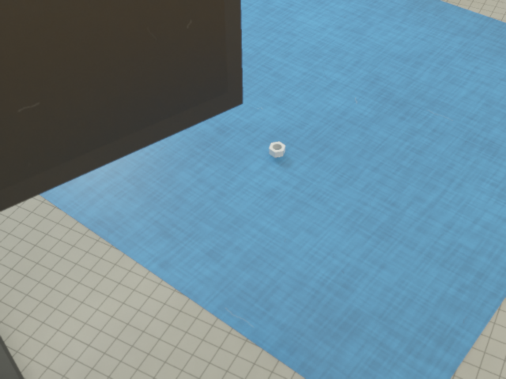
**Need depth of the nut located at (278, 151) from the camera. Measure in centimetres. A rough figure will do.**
45

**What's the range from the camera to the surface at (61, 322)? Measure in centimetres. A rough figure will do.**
36

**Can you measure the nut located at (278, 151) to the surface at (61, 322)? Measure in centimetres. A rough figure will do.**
18

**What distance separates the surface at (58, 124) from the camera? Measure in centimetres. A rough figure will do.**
27

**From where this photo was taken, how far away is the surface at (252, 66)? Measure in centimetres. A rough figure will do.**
53

